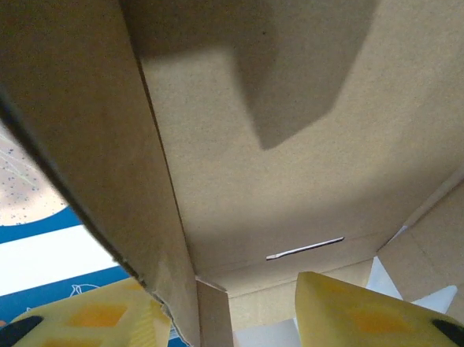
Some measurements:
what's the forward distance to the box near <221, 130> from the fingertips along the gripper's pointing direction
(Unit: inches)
approximately 1.6 in
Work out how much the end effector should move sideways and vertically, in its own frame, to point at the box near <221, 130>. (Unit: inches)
0.2 in to the left / 1.4 in up
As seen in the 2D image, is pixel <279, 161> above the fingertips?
yes
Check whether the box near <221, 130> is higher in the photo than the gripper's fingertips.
yes
